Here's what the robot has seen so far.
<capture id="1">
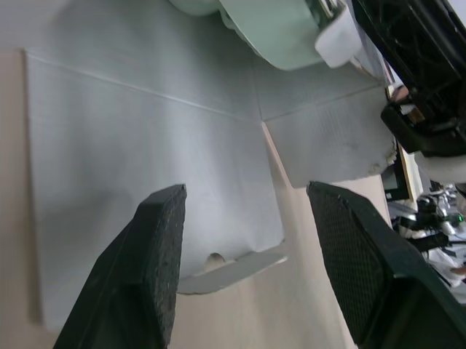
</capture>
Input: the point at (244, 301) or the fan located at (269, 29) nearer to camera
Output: the fan located at (269, 29)
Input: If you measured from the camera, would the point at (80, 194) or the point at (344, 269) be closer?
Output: the point at (344, 269)
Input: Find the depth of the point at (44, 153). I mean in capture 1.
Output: 3.5 inches
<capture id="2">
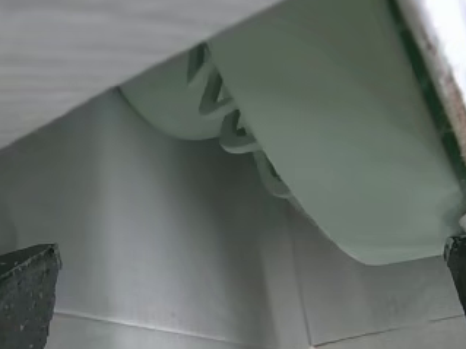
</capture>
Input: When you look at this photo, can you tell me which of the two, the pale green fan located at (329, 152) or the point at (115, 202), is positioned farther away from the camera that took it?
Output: the point at (115, 202)
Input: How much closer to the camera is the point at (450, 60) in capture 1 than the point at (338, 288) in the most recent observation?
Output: 2.8 inches
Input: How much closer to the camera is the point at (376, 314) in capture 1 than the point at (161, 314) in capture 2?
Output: 2.7 inches
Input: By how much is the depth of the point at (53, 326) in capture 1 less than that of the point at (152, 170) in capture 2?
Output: 2.6 inches
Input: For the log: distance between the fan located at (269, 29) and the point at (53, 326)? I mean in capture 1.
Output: 4.8 inches
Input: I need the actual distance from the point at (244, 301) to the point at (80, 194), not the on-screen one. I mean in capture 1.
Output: 4.2 inches
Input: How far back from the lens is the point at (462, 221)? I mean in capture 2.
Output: 3.9 inches
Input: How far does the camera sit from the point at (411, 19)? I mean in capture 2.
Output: 2.4 inches
